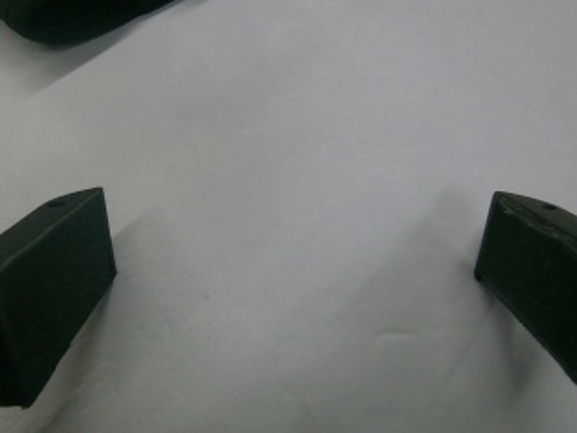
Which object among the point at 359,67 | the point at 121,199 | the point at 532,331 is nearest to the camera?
the point at 532,331

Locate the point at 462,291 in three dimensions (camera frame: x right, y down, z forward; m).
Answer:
(0.043, 0.018, 0.098)

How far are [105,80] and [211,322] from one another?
0.082m

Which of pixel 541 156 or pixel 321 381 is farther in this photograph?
pixel 541 156

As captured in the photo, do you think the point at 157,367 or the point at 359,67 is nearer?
the point at 157,367

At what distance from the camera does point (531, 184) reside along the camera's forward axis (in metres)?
0.113

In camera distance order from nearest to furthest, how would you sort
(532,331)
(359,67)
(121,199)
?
(532,331), (121,199), (359,67)

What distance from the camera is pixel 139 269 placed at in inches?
3.67

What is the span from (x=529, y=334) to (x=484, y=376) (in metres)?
0.016

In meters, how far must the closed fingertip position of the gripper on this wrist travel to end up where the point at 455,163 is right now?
0.048

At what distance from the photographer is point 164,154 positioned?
4.24 inches

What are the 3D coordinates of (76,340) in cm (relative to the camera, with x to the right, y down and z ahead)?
(-4.8, 2.8, 8.5)

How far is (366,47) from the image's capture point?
0.131 m

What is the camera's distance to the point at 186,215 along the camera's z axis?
0.329 ft

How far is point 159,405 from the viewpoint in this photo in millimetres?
81

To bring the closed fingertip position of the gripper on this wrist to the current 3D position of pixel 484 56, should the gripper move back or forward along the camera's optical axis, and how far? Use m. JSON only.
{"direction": "forward", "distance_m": 0.021}

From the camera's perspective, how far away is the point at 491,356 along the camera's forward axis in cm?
9.2

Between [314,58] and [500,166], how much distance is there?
0.065 meters

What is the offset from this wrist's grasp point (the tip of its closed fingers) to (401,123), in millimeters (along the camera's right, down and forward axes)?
(29, -34, 6)

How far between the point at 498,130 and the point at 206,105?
89 mm

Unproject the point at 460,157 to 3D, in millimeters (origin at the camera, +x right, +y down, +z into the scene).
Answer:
(50, -17, 116)

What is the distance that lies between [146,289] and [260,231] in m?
0.031

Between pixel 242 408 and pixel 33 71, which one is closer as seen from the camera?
pixel 242 408

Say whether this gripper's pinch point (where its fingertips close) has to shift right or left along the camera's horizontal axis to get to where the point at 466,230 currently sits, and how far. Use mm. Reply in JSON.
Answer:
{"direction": "right", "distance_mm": 42}

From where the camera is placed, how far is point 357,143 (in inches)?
4.51

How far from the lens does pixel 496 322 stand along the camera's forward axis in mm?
95

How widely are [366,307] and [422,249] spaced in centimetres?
2.2
